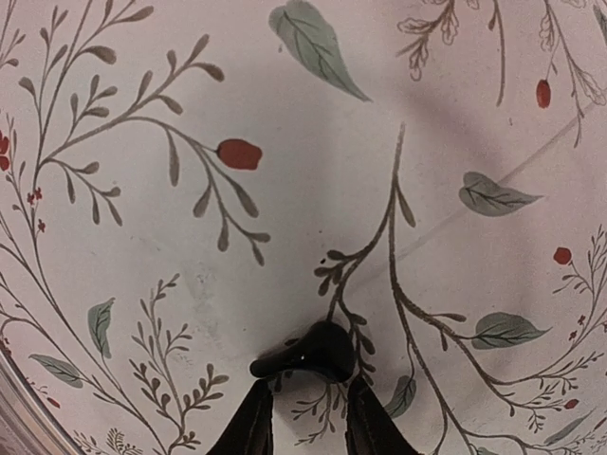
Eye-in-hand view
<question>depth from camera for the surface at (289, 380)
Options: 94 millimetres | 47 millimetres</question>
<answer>94 millimetres</answer>
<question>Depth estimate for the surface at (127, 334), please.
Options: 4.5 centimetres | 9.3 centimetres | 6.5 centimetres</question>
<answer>9.3 centimetres</answer>
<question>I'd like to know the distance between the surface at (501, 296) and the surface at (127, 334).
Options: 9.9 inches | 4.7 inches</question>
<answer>4.7 inches</answer>
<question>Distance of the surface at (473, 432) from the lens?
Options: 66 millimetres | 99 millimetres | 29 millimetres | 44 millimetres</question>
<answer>99 millimetres</answer>
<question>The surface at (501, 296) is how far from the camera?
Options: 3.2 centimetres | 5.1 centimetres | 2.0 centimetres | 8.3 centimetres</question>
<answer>8.3 centimetres</answer>
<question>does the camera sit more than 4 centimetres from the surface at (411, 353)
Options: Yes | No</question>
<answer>Yes</answer>
